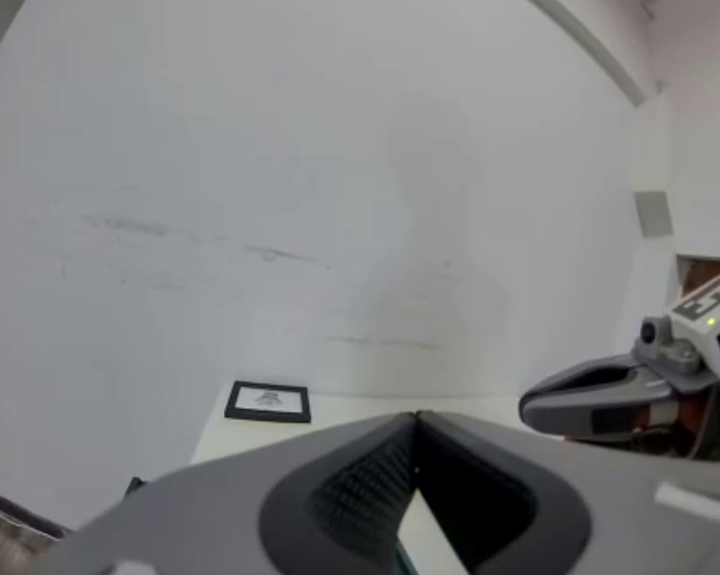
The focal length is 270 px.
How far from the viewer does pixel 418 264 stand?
23.59 inches

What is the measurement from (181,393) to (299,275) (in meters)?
0.355

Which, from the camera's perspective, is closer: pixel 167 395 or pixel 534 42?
pixel 167 395

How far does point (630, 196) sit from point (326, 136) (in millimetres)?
1236

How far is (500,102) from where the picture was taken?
589 mm

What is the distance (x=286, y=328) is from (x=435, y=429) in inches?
19.50

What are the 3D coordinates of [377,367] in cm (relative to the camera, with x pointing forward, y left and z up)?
(60.9, -3.7, -18.4)

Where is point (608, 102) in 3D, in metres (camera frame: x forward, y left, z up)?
(0.696, -0.983, 0.773)

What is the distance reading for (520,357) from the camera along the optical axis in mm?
715

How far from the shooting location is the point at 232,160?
0.484m

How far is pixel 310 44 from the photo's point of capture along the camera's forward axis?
1.552 ft

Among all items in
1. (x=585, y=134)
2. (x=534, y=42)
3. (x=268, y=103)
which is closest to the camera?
(x=268, y=103)

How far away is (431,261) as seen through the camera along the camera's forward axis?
0.605 m

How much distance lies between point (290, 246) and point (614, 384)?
0.526 m

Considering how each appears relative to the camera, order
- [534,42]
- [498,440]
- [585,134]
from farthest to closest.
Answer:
[585,134]
[534,42]
[498,440]

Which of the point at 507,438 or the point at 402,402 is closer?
the point at 507,438

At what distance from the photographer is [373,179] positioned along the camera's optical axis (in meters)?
0.550

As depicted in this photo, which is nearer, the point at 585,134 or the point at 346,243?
the point at 346,243

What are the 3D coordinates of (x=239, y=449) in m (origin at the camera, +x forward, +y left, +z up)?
(0.372, 0.188, -0.242)

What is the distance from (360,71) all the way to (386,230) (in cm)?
36.2

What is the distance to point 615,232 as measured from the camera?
77.6 centimetres

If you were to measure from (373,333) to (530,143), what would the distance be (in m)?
0.689

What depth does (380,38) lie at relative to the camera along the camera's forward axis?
19.69 inches
